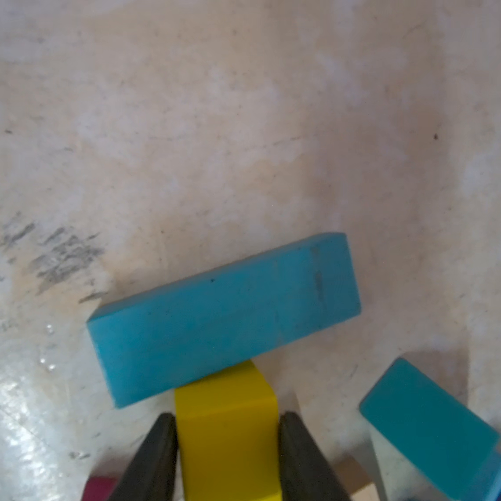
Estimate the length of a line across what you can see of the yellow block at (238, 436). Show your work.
True size ~ 2.8 cm
Edges: (178, 443), (277, 432)
Size in pixels = sqrt((277 - 178)**2 + (443 - 432)**2) = 100 px
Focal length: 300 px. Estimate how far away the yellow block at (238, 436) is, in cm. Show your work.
Depth = focal length * true size / size in pixels = 300 * 2.8 / 100 = 8.4 cm
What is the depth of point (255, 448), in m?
0.085
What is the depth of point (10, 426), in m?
0.099
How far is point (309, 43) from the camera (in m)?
0.109
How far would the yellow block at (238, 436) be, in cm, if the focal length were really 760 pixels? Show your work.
Depth = focal length * true size / size in pixels = 760 * 2.8 / 100 = 21.3 cm
